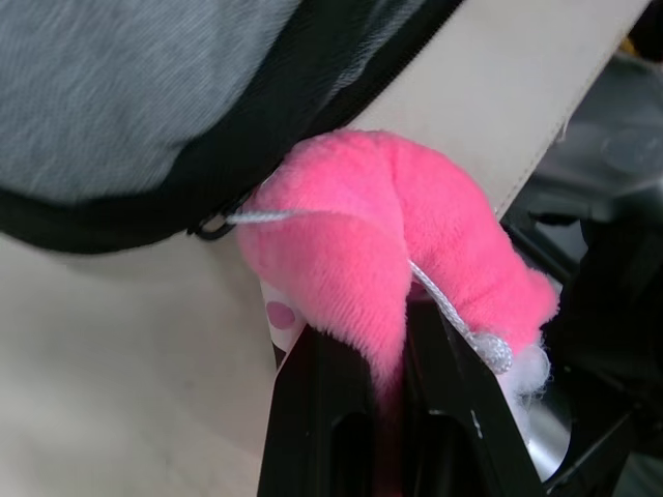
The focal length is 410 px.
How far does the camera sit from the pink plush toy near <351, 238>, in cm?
6.9 cm
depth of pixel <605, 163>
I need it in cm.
30.2 cm
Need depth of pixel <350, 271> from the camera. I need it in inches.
2.6 in
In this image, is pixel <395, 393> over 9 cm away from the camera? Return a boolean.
false
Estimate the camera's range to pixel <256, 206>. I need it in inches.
3.2 in
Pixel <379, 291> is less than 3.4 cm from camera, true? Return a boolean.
false
